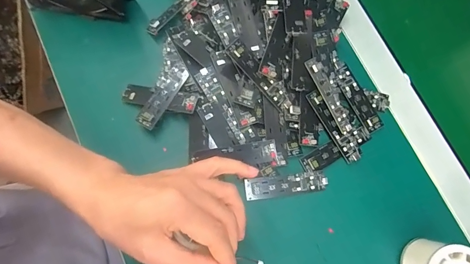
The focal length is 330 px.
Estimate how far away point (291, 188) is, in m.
0.36
